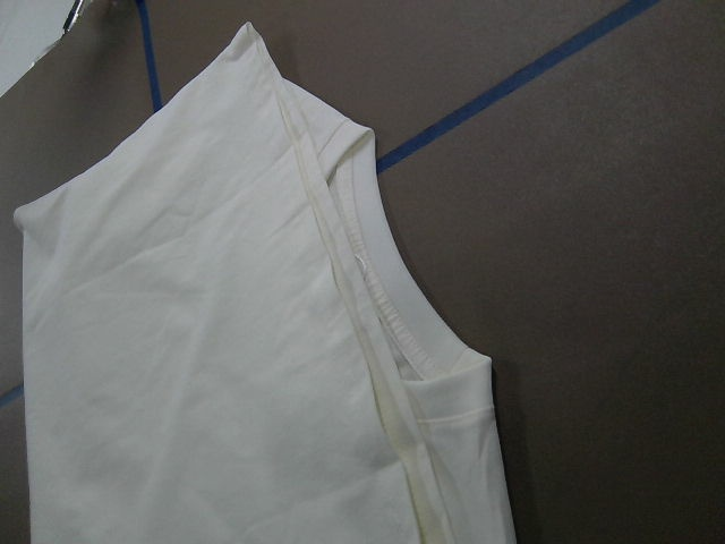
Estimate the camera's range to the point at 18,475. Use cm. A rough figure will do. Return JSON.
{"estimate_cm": 41}
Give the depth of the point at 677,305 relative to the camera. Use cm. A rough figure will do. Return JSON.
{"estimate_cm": 23}
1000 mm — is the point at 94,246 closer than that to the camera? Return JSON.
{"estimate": true}
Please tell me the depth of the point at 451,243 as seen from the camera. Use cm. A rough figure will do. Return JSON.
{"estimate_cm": 29}
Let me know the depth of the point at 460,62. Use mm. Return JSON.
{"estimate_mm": 321}
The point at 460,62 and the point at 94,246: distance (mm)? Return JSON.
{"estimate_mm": 334}
